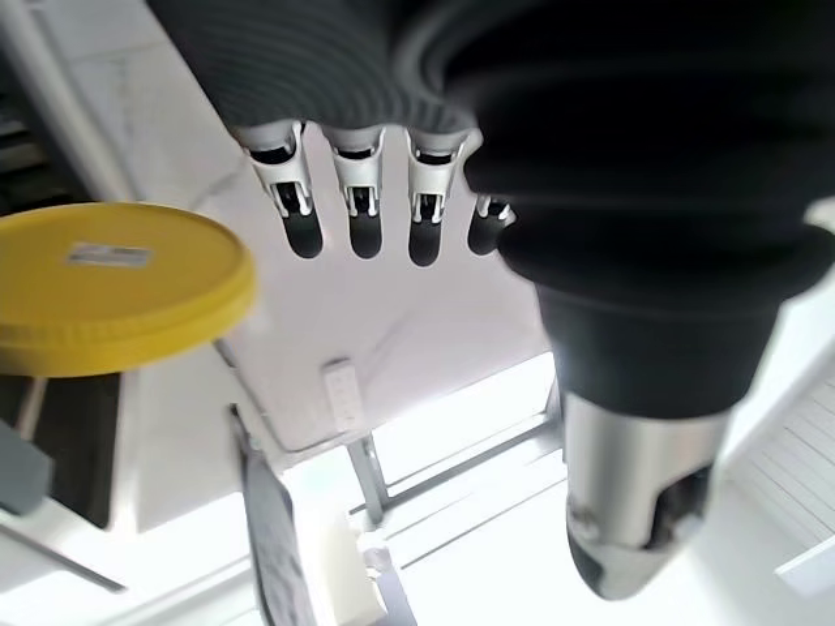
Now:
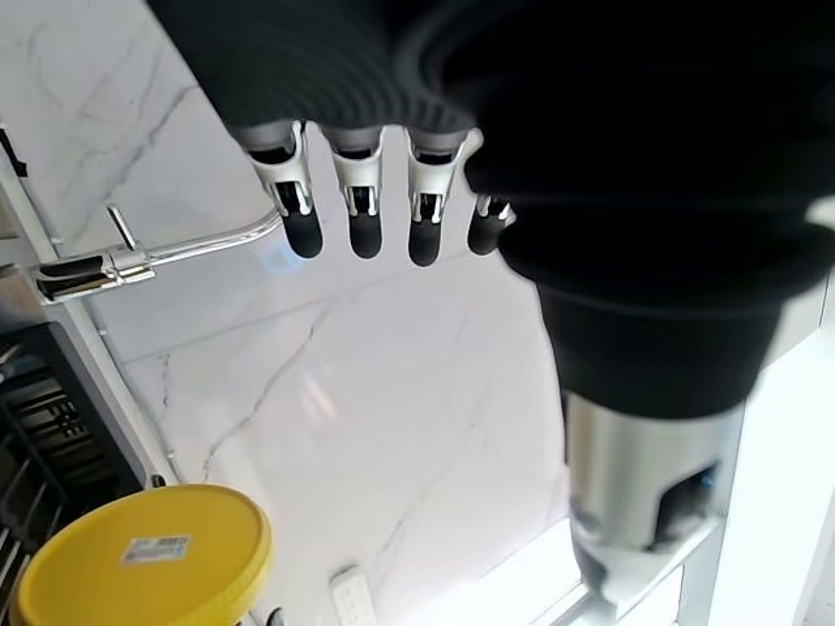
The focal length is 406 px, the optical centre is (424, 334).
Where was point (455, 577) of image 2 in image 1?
[439, 385]
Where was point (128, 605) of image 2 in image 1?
[70, 305]
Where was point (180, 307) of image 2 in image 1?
out of view
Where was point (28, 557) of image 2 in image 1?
out of view
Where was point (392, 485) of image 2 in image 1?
[391, 288]
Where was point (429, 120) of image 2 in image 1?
on the gripper
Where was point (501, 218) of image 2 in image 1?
on the gripper
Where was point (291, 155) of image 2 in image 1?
on the gripper
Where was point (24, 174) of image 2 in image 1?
out of view
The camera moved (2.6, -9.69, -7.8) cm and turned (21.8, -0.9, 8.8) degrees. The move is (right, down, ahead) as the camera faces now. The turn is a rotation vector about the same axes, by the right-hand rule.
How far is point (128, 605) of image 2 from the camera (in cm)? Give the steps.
In image 1: (70, 305)
Lens distortion: small
Without the rotation = (70, 305) rotated by (-21.8, 0.9, -8.8) degrees = (68, 522)
Parallax in y = 522 − 605 = -83 px
Pixels from centre = 522 − 334 = 188 px
Depth = (focal length × move down − pixels from centre × move ahead) / parallax = (406 × (-9.69) − 188 × (-7.8)) / (-83) = (-3934.14 − (-1466.4)) / (-83) = -2467.74 / (-83) = 29.7 cm
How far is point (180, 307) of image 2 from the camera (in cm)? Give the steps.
In image 1: out of view, so can't triangulate
Depth ≈ 58.7 cm
